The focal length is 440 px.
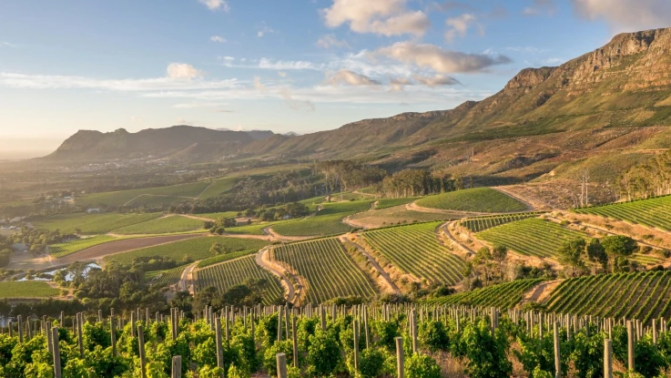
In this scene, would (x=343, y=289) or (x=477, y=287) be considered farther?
(x=343, y=289)

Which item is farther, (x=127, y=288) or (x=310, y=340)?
(x=127, y=288)

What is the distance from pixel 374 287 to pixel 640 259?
36.3 m

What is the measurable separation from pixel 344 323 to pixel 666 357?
15509mm

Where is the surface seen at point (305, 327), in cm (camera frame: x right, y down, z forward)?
(-151, 737, 2307)

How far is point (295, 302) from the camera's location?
213 ft

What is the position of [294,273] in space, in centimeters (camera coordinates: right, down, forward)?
(-714, 1552, 7951)

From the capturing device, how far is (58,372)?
392 inches

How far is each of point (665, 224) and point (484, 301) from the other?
34828 mm

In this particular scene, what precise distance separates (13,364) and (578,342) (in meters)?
20.4

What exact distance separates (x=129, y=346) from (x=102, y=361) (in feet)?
15.7

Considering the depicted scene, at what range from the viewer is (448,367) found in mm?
17503

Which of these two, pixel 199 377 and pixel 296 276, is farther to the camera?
pixel 296 276

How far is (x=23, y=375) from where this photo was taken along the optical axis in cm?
1575

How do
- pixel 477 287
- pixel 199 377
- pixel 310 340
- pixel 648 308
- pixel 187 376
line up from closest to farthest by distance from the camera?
pixel 199 377, pixel 187 376, pixel 310 340, pixel 648 308, pixel 477 287

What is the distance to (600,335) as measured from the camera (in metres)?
16.1

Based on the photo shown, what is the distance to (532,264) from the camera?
2413 inches

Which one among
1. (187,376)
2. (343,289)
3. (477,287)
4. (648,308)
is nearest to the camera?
(187,376)

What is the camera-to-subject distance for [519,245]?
68.2 metres

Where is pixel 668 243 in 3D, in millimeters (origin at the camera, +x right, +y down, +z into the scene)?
(43893, 7264, 54469)

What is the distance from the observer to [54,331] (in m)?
9.67

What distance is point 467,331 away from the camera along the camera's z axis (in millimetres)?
15375

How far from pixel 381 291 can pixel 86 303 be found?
152 feet
